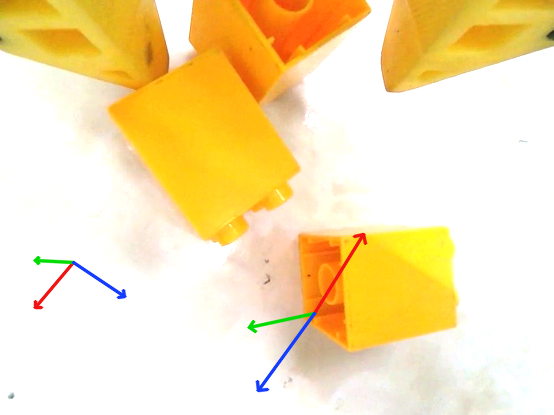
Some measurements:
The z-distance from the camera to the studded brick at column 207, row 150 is 3 in.
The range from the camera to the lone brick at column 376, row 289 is 4 in.
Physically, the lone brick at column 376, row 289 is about 2 in in length.
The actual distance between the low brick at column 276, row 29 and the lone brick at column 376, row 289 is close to 3 in.
